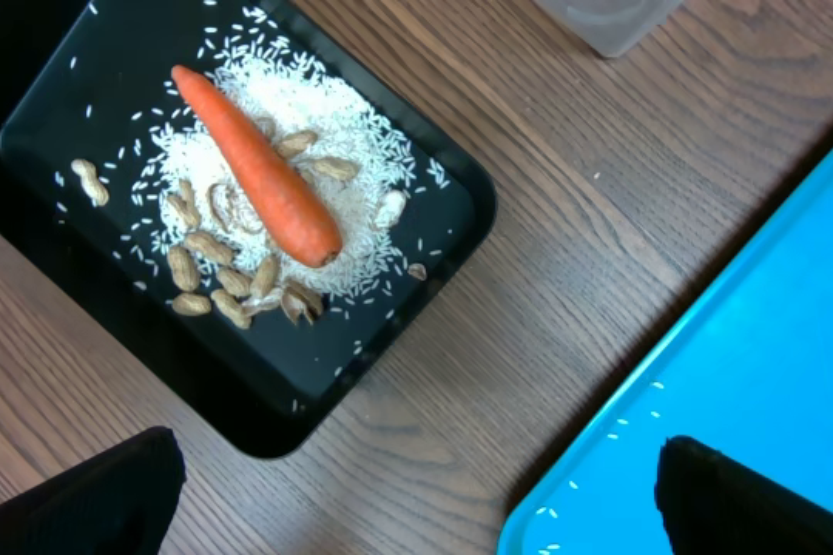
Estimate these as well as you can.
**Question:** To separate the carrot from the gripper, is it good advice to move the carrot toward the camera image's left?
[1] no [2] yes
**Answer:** 2

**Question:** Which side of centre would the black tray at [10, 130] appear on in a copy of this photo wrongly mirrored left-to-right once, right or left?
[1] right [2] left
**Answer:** 1

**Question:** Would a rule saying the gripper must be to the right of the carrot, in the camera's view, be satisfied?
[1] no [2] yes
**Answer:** 2

